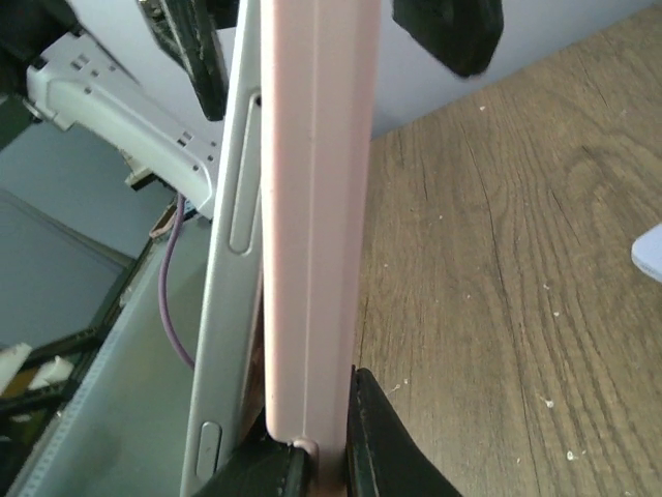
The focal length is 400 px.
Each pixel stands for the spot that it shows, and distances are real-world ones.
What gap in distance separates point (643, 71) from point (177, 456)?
63.5cm

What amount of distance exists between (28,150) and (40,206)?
16.22 inches

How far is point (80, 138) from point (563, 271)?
366.1cm

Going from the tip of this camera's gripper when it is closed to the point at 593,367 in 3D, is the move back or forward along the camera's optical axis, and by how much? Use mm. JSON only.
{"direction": "forward", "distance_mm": 171}

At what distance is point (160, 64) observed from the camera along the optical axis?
66.1 centimetres

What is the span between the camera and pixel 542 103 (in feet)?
1.532

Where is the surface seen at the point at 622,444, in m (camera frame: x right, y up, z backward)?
(0.170, -0.114, -0.232)

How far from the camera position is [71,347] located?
759 millimetres

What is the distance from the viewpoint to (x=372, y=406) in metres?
0.071

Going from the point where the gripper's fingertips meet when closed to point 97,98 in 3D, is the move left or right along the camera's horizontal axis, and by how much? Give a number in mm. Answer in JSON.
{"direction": "left", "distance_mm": 206}

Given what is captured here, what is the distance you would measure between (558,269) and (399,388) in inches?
6.36

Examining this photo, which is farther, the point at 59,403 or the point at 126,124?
the point at 59,403

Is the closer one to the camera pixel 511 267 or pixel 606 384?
pixel 606 384

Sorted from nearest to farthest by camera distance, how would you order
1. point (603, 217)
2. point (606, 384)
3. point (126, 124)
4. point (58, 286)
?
point (606, 384) → point (603, 217) → point (126, 124) → point (58, 286)

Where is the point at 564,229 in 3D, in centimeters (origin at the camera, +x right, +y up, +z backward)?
(20.2, 1.6, -34.4)

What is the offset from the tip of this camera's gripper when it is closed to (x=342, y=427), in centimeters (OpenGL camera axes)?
(0.0, 0.8, 3.6)

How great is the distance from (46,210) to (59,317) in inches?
31.80

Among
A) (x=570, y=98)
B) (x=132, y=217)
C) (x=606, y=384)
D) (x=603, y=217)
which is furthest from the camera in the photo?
(x=132, y=217)

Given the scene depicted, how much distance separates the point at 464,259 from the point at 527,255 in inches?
2.19

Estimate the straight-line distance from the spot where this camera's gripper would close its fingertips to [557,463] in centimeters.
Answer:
22.5

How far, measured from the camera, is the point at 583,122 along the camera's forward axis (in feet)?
1.344

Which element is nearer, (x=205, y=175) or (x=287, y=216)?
(x=287, y=216)

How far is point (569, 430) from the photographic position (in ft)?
0.824

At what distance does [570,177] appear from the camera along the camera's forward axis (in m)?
0.376

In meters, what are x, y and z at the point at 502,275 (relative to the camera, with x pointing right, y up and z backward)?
(0.151, -0.024, -0.351)

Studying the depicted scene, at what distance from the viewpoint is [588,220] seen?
0.337 m

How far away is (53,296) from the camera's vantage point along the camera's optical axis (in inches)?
114.93
